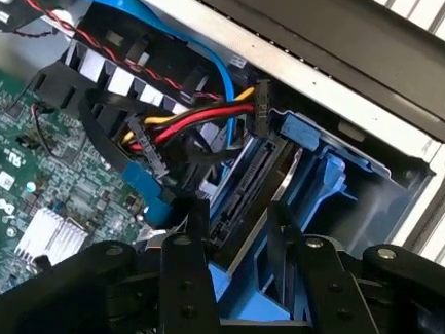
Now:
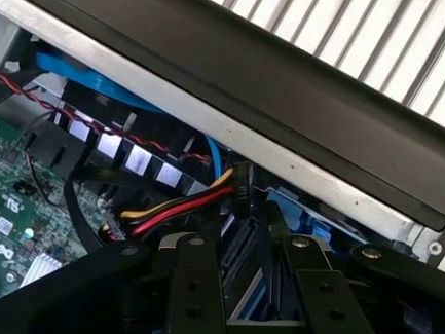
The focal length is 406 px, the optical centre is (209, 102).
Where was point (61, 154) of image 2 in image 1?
[70, 96]
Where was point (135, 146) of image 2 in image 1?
[147, 86]
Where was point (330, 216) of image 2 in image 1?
[348, 137]
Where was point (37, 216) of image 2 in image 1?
[39, 171]
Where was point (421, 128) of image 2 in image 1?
[441, 47]
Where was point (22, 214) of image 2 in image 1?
[24, 168]
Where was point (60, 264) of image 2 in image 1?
[61, 220]
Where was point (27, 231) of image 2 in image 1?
[29, 185]
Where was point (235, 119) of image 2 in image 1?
[258, 35]
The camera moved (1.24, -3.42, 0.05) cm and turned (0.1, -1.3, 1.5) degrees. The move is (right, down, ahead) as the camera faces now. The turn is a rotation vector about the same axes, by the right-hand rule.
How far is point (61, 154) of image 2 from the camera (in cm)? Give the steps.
In image 1: (70, 96)
Lens distortion: small
Corrected for the turn = (70, 96) rotated by (-0.1, 1.3, -1.5) degrees = (80, 100)
Disparity in y = 100 − 154 = -54 px
Pixels from centre = 100 − 102 = -2 px
Depth = (focal length × move down − pixels from centre × move ahead) / disparity = (406 × (-3.42) − (-2) × 0.05) / (-54) = (-1388.52 − (-0.1)) / (-54) = -1388.42 / (-54) = 25.7 cm
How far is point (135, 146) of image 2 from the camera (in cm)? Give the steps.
In image 1: (147, 86)
Lens distortion: small
Corrected for the turn = (147, 86) rotated by (-0.1, 1.3, -1.5) degrees = (156, 88)
Disparity in y = 88 − 146 = -58 px
Pixels from centre = 88 − 102 = -14 px
Depth = (focal length × move down − pixels from centre × move ahead) / disparity = (406 × (-3.42) − (-14) × 0.05) / (-58) = (-1388.52 − (-0.7)) / (-58) = -1387.82 / (-58) = 23.9 cm
